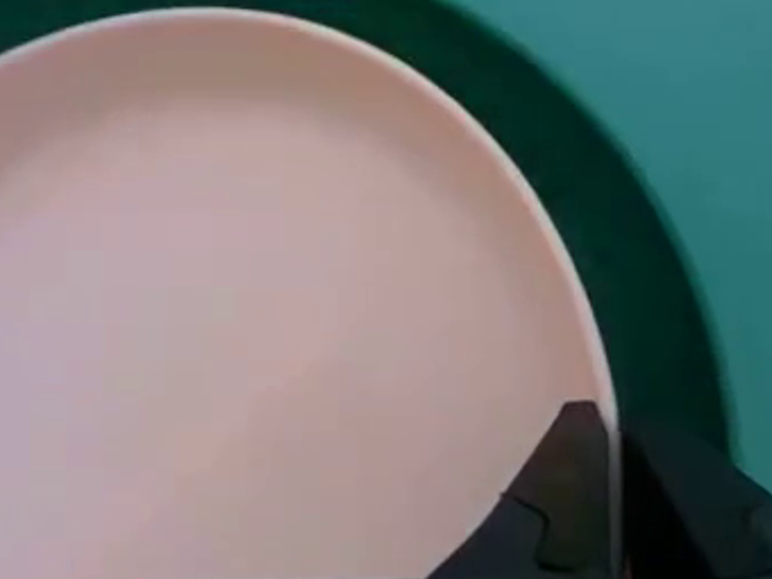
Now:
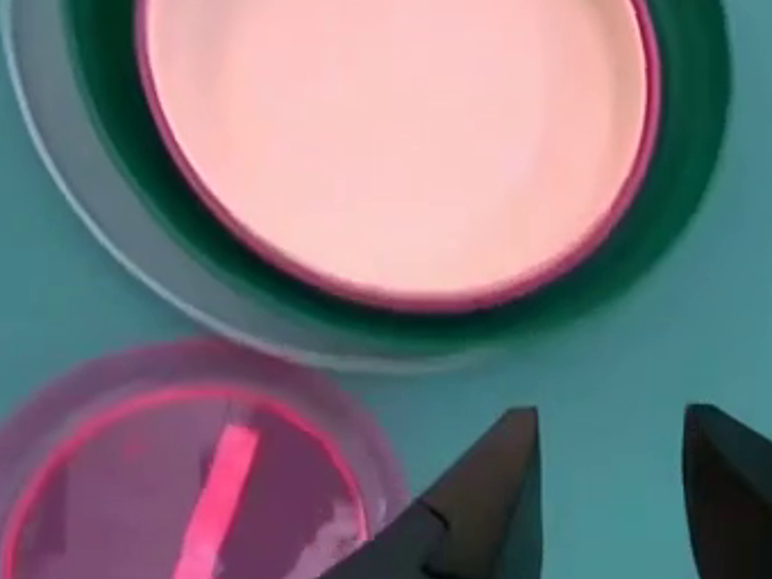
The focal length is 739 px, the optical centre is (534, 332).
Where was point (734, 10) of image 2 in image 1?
[707, 179]
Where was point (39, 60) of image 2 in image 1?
out of view
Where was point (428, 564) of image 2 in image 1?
on the gripper
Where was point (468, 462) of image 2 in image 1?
on the gripper
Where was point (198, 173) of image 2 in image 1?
out of view
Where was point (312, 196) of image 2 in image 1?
out of view
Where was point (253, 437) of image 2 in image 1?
out of view
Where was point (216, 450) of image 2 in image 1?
out of view
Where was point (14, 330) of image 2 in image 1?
out of view
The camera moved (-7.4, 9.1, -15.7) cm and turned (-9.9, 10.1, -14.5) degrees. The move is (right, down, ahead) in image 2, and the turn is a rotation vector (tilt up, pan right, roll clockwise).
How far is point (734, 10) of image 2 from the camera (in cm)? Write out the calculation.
Match in image 1: (707, 179)
Lens distortion: small
With the camera's turn undone = (707, 179) rotated by (9.9, -10.1, 14.5) degrees = (629, 81)
Shift in x = 629 - 734 = -105 px
Pixels from centre = 629 - 534 = 95 px
Depth = (focal length * move right - pixels from centre * move ahead) / shift = (739 * (-7.4) - 95 * (-15.7)) / (-105) = (-5468.6 - (-1491.5)) / (-105) = -3977.1 / (-105) = 37.9 cm
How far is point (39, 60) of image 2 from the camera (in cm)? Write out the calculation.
Match in image 1: out of view, so can't triangulate
Depth ~ 26.8 cm
